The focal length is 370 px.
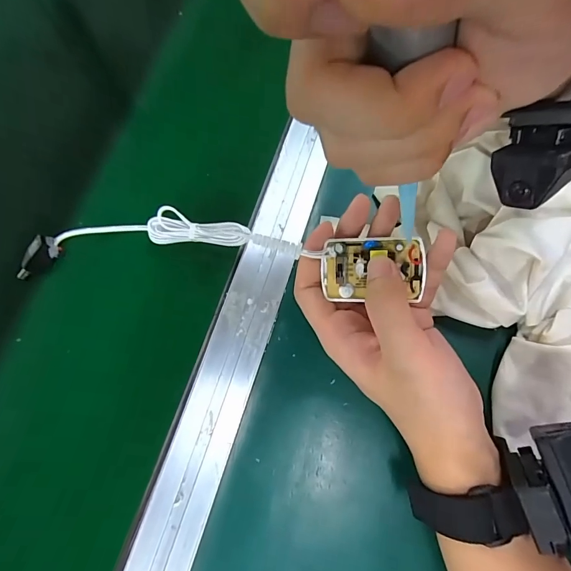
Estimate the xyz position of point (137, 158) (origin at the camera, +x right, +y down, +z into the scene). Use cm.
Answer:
(-24.9, -21.3, 62.6)

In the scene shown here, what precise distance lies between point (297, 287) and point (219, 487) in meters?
0.140

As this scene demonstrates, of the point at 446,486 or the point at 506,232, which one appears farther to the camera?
the point at 506,232

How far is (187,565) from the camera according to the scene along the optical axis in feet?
0.772

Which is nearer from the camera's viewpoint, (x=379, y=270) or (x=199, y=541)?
(x=379, y=270)

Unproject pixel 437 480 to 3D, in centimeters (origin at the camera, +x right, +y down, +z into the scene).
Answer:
(7.9, 10.2, 19.5)

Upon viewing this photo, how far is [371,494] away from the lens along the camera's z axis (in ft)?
0.807

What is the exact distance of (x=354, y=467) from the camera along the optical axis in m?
0.251

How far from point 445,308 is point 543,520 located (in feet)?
0.409

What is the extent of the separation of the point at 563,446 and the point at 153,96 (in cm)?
71.9

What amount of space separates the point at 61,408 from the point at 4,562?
28.6 cm

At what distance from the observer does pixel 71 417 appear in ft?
2.015

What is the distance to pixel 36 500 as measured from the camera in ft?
2.249

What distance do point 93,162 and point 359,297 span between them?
0.562m

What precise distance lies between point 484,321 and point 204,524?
0.224 metres

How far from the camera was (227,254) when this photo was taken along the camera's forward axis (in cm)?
70.8

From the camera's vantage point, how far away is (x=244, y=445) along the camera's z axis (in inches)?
9.91

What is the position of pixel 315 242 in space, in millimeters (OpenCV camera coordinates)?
(18, -27, 231)

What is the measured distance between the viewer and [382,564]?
0.750 feet

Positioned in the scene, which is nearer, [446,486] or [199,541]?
[446,486]

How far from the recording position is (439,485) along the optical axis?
0.195m

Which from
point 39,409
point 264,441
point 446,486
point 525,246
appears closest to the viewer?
point 446,486

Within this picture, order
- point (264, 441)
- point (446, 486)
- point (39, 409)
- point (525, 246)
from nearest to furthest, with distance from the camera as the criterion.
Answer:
point (446, 486), point (525, 246), point (264, 441), point (39, 409)
